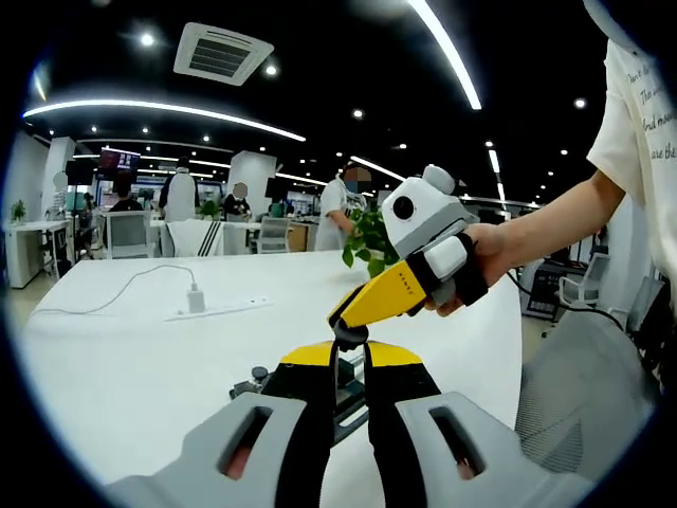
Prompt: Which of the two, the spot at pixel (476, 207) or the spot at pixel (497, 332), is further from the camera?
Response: spot at pixel (476, 207)

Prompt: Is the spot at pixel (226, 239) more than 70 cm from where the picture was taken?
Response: Yes

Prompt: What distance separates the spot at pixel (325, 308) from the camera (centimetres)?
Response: 56.6

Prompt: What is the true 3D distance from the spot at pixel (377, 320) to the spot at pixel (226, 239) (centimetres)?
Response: 122.5

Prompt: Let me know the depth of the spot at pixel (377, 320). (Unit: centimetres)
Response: 10.5

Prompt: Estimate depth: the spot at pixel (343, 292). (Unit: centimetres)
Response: 71.0

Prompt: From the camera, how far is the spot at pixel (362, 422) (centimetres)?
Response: 20.4

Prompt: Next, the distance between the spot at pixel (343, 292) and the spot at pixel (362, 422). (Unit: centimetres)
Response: 51.1

